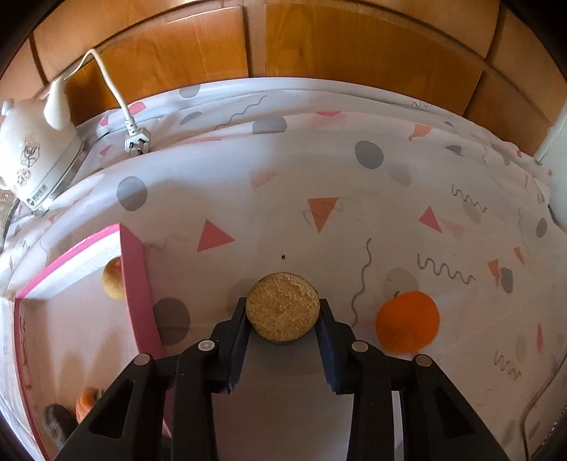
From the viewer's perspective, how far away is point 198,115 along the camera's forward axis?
0.737 feet

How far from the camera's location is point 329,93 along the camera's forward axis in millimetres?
221

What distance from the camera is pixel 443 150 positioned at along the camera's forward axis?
0.613 feet

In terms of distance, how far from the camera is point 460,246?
0.498 ft

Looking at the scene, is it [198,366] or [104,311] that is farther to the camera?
[104,311]

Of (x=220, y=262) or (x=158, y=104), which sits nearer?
(x=220, y=262)

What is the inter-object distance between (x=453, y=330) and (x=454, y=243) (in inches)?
3.12

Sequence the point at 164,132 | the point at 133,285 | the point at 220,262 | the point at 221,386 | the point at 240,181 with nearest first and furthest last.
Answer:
the point at 221,386
the point at 133,285
the point at 220,262
the point at 240,181
the point at 164,132

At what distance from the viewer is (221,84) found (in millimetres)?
221

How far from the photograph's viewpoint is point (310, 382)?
0.351ft

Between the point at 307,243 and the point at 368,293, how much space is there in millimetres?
54

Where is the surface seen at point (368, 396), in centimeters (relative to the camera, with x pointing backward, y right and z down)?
(-5.0, 2.5, 4.4)

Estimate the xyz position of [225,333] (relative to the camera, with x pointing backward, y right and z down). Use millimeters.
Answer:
(-84, -24, 36)

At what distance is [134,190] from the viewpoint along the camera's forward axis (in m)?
0.153

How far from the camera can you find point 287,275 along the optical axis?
10.9 centimetres

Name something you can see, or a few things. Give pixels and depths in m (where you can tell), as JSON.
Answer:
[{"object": "small round tan fruit", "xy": [112, 278], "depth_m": 0.105}, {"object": "small orange carrot", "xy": [87, 408]}, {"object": "white ceramic electric kettle", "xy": [32, 156]}, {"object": "round orange fruit", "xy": [408, 322], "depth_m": 0.095}, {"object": "shallow pink-rimmed white tray", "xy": [132, 270], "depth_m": 0.112}, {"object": "brown wooden panelling", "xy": [354, 50]}]

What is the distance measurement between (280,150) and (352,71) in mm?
201

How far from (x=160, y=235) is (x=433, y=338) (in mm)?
194
